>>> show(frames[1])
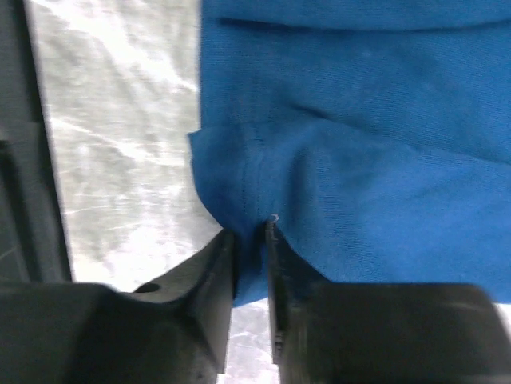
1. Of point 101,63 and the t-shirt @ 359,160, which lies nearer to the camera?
point 101,63
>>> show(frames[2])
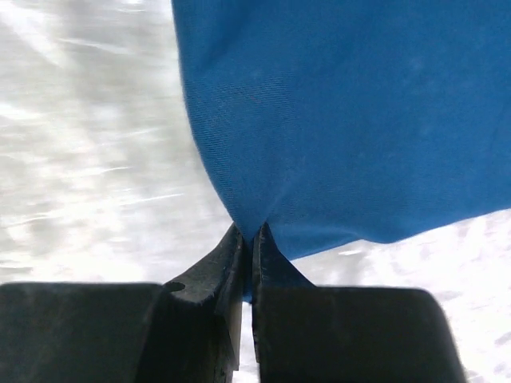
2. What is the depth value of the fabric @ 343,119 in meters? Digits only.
0.182
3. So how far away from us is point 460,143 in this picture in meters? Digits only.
0.195
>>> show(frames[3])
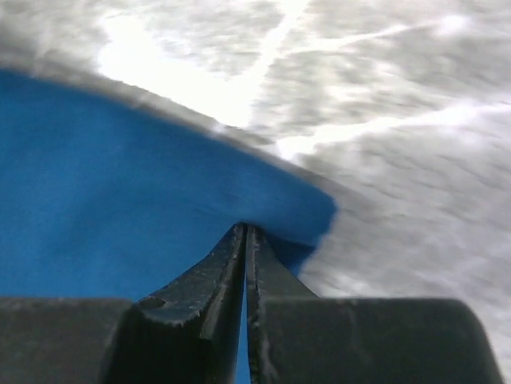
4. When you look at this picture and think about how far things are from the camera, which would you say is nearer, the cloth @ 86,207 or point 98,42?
point 98,42
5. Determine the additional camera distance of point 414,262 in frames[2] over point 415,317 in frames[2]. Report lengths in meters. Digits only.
0.202
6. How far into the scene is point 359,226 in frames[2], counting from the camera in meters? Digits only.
0.206
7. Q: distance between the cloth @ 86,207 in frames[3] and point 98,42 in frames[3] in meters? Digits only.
0.071
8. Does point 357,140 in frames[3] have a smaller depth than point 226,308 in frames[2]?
No
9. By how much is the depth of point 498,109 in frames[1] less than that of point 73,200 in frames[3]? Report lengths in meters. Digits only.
0.045
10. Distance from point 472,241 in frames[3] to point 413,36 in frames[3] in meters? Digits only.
0.075
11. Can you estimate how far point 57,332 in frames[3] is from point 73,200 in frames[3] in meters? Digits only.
0.154
